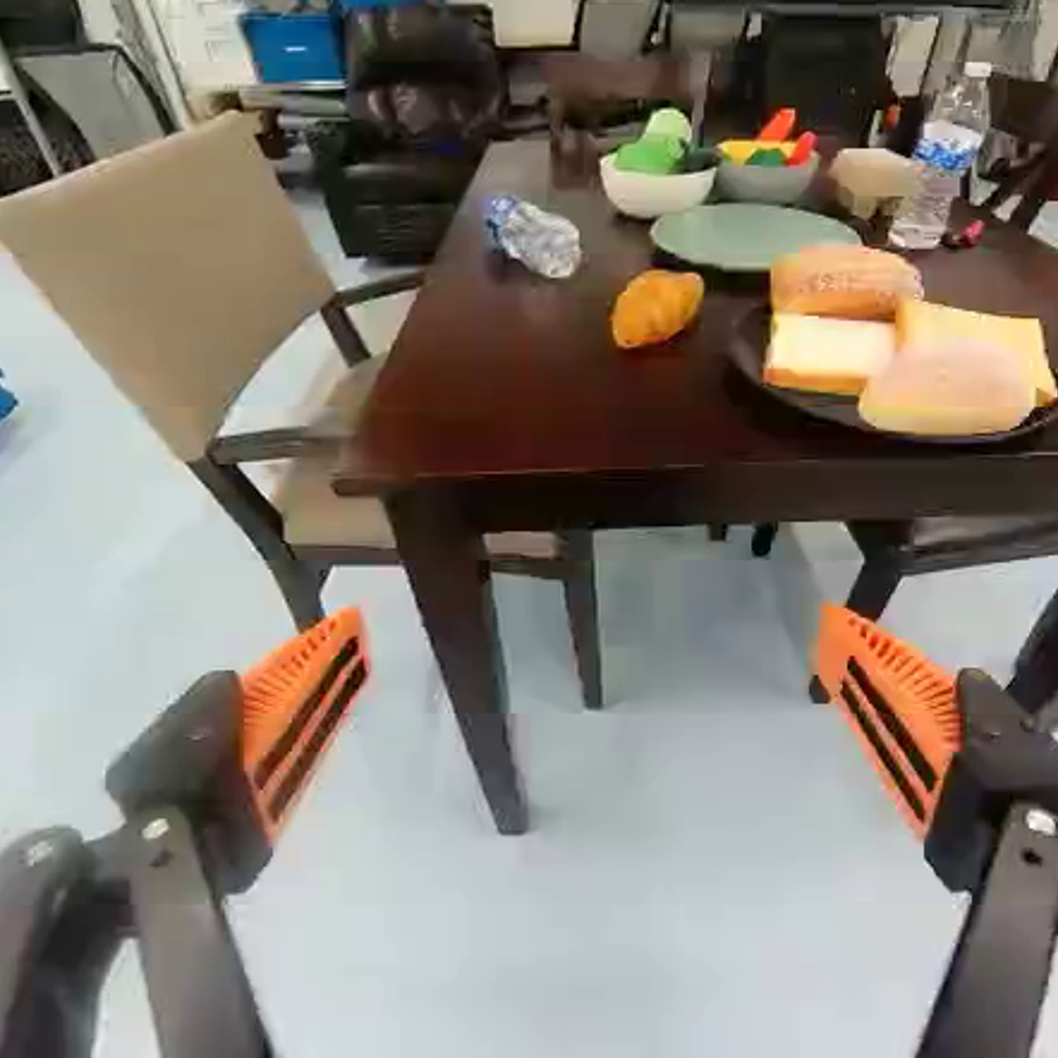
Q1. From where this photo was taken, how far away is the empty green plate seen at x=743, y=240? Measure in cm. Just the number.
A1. 70.8

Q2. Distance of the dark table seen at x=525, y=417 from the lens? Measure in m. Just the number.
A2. 0.422

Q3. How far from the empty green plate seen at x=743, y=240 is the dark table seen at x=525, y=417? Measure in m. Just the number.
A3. 0.455

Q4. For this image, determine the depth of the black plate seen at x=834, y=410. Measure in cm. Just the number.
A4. 40.7

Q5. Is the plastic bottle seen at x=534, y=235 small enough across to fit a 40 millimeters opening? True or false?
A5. False.

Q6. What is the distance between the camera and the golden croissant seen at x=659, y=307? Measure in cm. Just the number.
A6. 49.9

